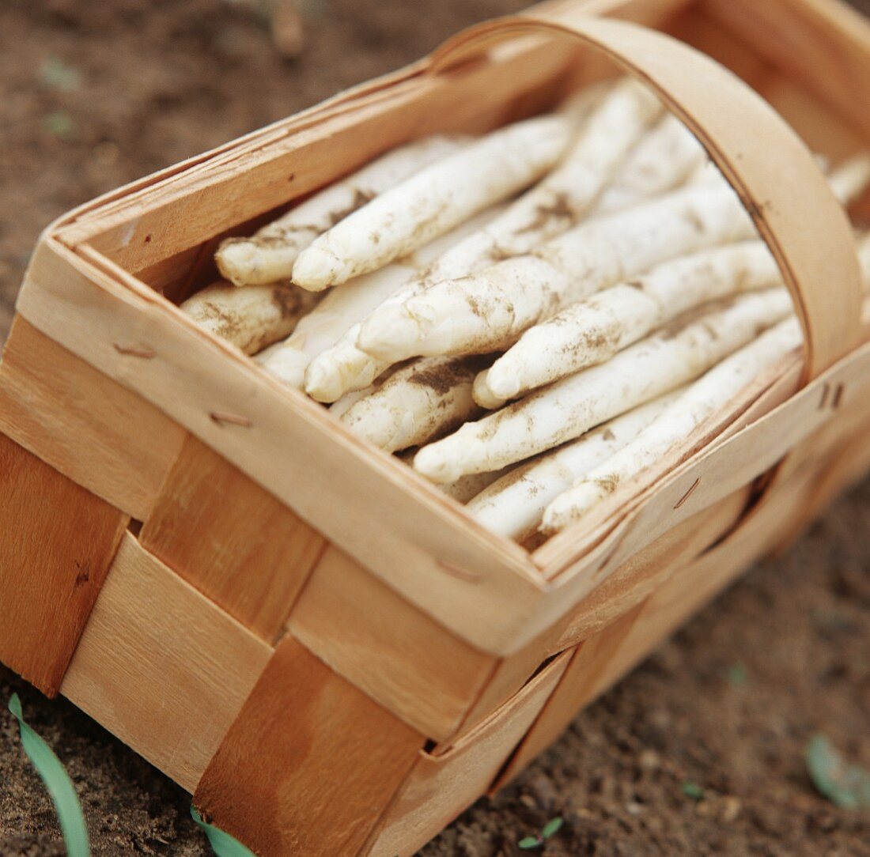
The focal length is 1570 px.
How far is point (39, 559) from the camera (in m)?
0.412
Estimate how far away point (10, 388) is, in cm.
39.7
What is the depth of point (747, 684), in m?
0.579
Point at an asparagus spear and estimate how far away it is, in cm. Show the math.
Location: (602, 390)
Edges: (422, 473), (790, 299)
Size in the image = √((790 − 422)² + (473 − 299)²) = 407 px
Physical size ≈ 11.5 cm
Distance from the camera = focal length × physical size ÷ size in the image = 1570 × 11.5 ÷ 407 = 44.4 cm
